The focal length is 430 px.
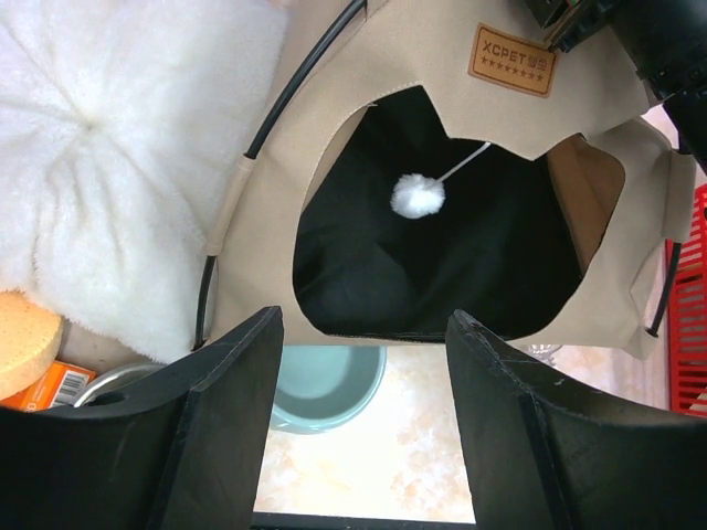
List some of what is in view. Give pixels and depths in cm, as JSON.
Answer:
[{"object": "doorway", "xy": [442, 265], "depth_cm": 42.3}, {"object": "teal bowl", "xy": [328, 381], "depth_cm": 44.5}]

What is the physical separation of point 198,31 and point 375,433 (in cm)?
41.8

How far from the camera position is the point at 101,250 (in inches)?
12.21

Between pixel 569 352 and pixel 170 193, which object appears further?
pixel 569 352

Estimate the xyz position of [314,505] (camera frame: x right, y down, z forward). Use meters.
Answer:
(-0.044, 0.237, 0.423)

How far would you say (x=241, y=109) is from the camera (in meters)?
0.371

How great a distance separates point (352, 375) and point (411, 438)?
0.342ft

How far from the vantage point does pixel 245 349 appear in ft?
0.349

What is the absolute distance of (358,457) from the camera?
0.447 meters

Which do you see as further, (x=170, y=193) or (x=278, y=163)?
(x=170, y=193)

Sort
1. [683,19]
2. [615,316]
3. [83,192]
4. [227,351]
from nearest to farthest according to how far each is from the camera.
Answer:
[227,351] → [683,19] → [83,192] → [615,316]

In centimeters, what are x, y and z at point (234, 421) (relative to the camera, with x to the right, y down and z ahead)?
(-2.8, 3.6, 9.8)

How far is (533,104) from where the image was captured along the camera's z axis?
27.4cm

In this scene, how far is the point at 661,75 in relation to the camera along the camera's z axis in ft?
0.708

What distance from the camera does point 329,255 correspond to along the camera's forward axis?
414mm

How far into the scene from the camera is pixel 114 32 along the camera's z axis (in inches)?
13.67

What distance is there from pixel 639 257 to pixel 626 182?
0.063m

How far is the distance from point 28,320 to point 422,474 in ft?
1.304
